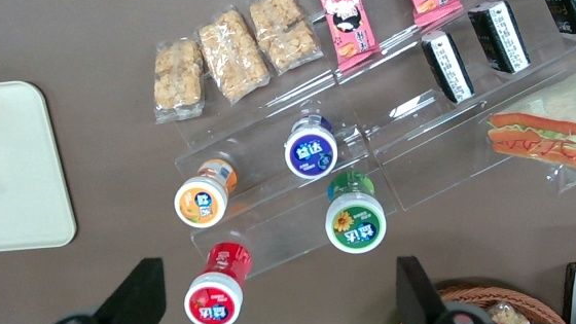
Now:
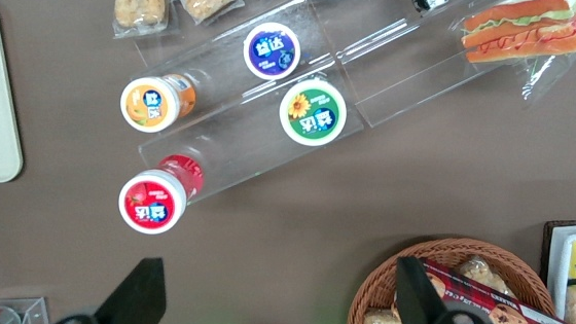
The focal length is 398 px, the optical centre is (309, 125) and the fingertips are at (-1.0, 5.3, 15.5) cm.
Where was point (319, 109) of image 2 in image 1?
[361, 224]
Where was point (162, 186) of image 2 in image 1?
[222, 291]
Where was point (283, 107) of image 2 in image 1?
[328, 221]
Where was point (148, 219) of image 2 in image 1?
[211, 318]
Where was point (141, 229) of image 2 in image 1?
out of view
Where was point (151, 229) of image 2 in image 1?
out of view
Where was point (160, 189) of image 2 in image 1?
[221, 293]
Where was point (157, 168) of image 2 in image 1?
[214, 268]
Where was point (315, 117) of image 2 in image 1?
[358, 230]
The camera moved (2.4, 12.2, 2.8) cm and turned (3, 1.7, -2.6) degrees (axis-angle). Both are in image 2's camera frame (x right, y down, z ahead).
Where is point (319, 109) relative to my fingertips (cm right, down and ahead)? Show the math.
Same point in image 1: (361, 224)
Lens distortion: small
Without the rotation = (361, 224) rotated by (-3, -1.7, 2.6) degrees = (345, 248)
Disparity in y = 248 - 109 = 139 px
Pixels from centre = 248 - 125 = 123 px
Depth = (focal length * move down - pixels from centre * move ahead) / disparity = (398 * 12.2 - 123 * 2.8) / 139 = (4855.6 - 344.4) / 139 = 4511.2 / 139 = 32.5 cm
Right of the camera = (x - centre x) * depth / focal length = (319 - 309) * 32.5 / 398 = 0.8 cm
Down from the camera = (y - centre y) * depth / focal length = (109 - 125) * 32.5 / 398 = -1.3 cm
Offset = (right, down, depth) - fingertips = (0.8, -1.3, 32.5) - (-1.0, 5.3, 15.5) = (1.8, -6.6, 17.0) cm
Is that point where the fingertips would close? no
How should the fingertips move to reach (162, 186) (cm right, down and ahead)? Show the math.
Same point in image 1: (222, 291)
Lens distortion: small
Without the rotation = (222, 291) rotated by (-3, -1.7, 2.6) degrees = (199, 313)
Disparity in y = 313 - 186 = 127 px
Pixels from centre = 313 - 125 = 188 px
Depth = (focal length * move down - pixels from centre * move ahead) / disparity = (398 * 12.2 - 188 * 2.8) / 127 = (4855.6 - 526.4) / 127 = 4329.2 / 127 = 34.1 cm
Right of the camera = (x - centre x) * depth / focal length = (162 - 309) * 34.1 / 398 = -12.6 cm
Down from the camera = (y - centre y) * depth / focal length = (186 - 125) * 34.1 / 398 = 5.2 cm
Offset = (right, down, depth) - fingertips = (-12.6, 5.2, 34.1) - (-1.0, 5.3, 15.5) = (-11.6, -0.1, 18.6) cm
Is that point where the fingertips would close? no
